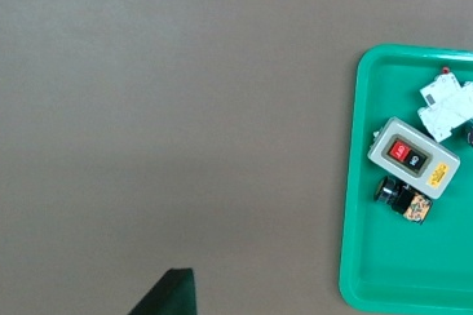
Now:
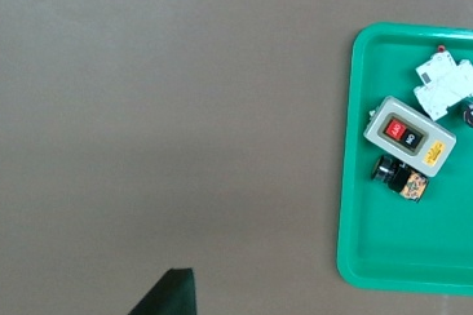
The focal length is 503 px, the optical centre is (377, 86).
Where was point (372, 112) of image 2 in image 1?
[376, 133]
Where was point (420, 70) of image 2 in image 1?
[424, 91]
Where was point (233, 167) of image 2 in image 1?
[236, 186]
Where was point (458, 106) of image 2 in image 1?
[462, 128]
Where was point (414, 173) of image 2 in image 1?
[417, 195]
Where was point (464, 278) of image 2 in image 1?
[467, 301]
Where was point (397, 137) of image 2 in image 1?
[401, 158]
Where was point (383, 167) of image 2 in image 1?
[386, 188]
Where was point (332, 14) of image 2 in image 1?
[337, 35]
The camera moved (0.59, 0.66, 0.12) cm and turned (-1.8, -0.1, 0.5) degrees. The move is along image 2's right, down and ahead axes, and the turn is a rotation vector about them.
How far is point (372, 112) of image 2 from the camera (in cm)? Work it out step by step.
In image 1: (376, 133)
Lens distortion: small
Corrected for the turn = (376, 133) rotated by (1.8, 0.1, -0.5) degrees = (377, 117)
Disparity in x = 377 - 372 = 5 px, too small to triangulate
Depth: about 61.0 cm
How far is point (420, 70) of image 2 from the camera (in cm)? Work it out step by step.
In image 1: (424, 91)
Lens distortion: small
Corrected for the turn = (424, 91) rotated by (1.8, 0.1, -0.5) degrees = (425, 75)
Disparity in x = 425 - 420 = 5 px, too small to triangulate
Depth: about 60.1 cm
